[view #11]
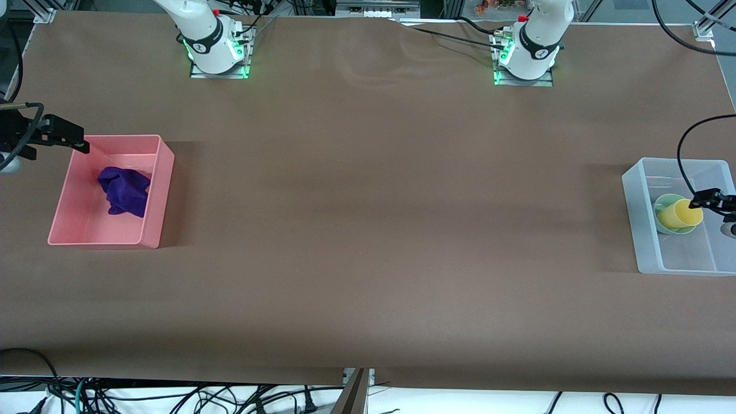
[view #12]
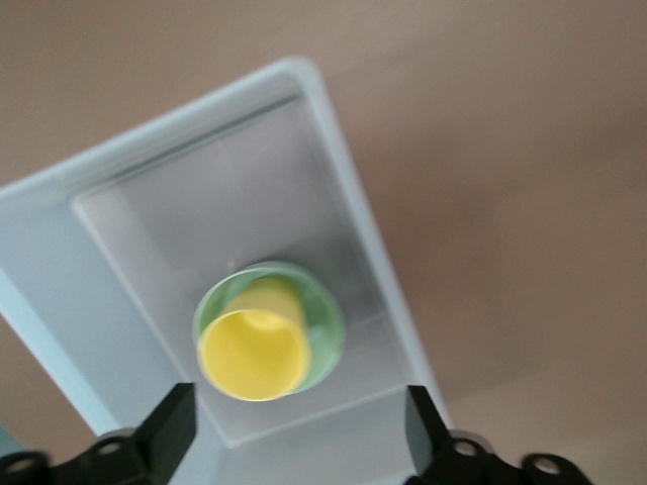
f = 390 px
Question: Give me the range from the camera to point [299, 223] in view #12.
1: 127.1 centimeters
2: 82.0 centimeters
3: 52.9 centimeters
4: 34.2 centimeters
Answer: 4

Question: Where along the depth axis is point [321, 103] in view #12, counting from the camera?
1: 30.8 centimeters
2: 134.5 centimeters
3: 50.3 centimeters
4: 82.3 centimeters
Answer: 1

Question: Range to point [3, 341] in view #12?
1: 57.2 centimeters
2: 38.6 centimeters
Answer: 2

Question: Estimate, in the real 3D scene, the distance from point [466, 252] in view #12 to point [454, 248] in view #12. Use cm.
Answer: 1.2 centimeters

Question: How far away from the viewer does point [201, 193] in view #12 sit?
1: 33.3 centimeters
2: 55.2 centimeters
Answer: 1

